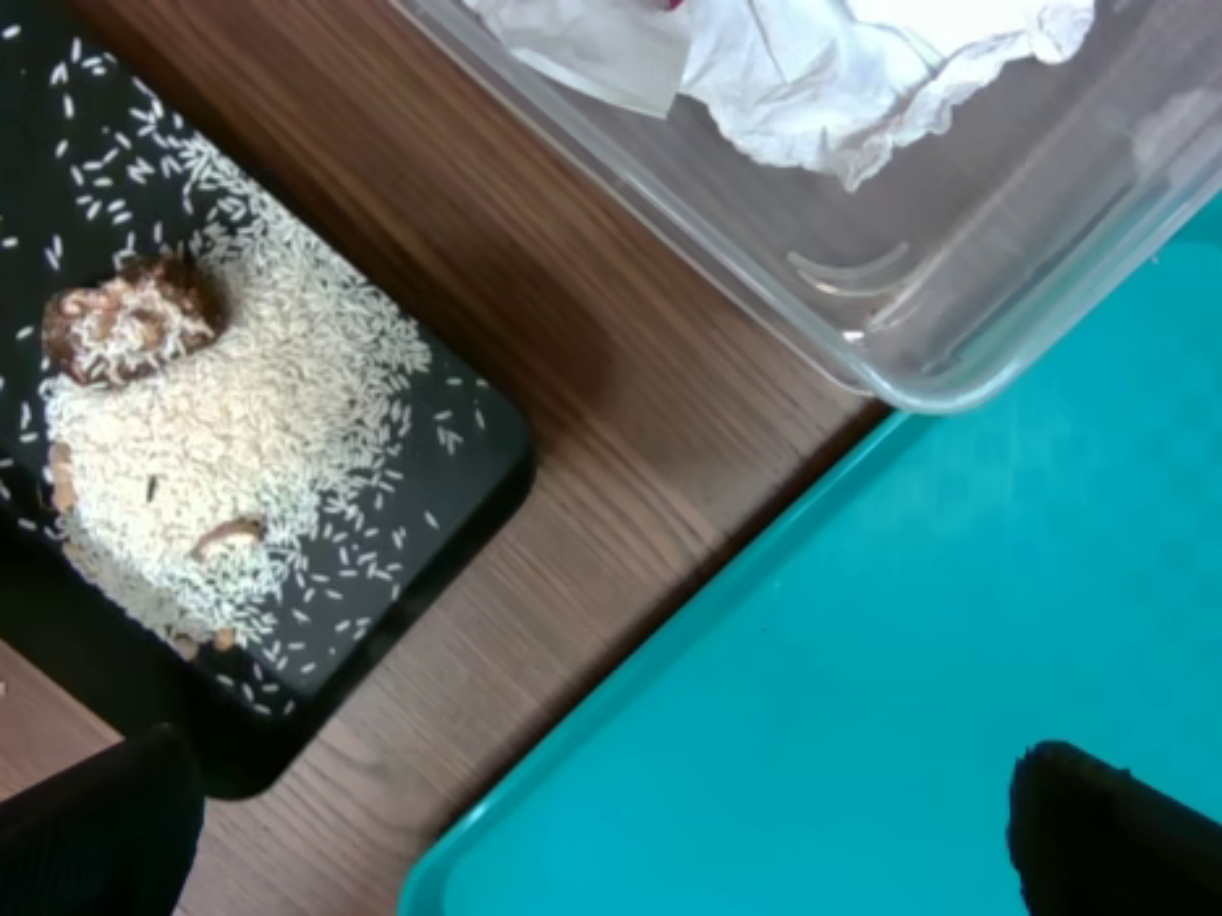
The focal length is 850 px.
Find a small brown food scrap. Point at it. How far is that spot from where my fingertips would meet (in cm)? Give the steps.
Where the fingertips would meet: pixel (600, 775), depth ~ 9.5 cm
Small brown food scrap: pixel (126, 325), depth ~ 28.4 cm
Forward = object depth - fingertip depth = 28.4 - 9.5 = 18.9 cm
Right of the fingertips ~ -16.1 cm
Down from the fingertips ~ -8.4 cm
Distance = sqrt(forward**2 + right**2 + down**2) = sqrt(18.9**2 + (-16.1)**2 + (-8.4)**2) = 26.2 cm
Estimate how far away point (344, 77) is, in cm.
29.1
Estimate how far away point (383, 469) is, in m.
0.31
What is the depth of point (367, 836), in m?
0.35
